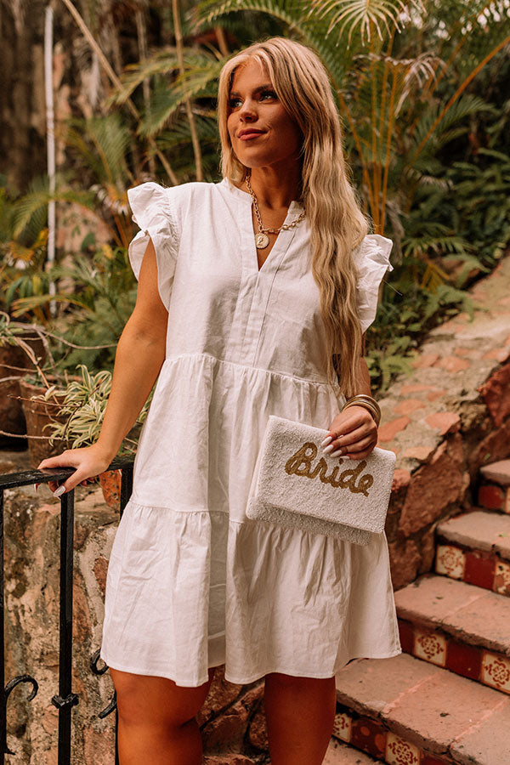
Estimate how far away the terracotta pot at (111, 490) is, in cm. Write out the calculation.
Edges: (116, 470), (116, 511)
Actual size ≈ 12.2 cm
Size in the image = 511 − 470 = 41 px
Focal length ≈ 640 px
Distance from the camera = focal length × actual size / size in the image = 640 × 12.2 / 41 = 190.4 cm
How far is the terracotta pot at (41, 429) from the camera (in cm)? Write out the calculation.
Edges: (23, 380), (35, 468)
Actual size ≈ 30.9 cm
Size in the image = √((35 − 23)² + (468 − 380)²) = 89 px
Distance from the camera = focal length × actual size / size in the image = 640 × 30.9 / 89 = 222.2 cm
